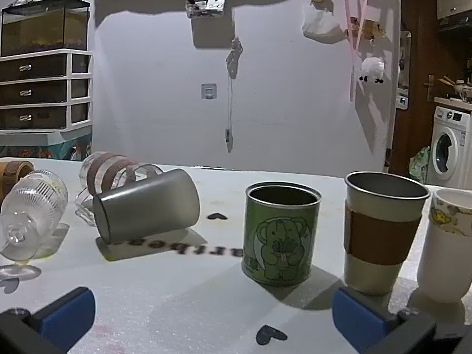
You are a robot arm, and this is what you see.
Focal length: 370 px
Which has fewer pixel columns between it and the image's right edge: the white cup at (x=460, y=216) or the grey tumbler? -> the white cup
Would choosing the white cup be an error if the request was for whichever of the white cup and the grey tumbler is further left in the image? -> yes
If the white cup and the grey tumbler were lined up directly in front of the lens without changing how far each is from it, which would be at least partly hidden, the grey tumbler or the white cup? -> the grey tumbler
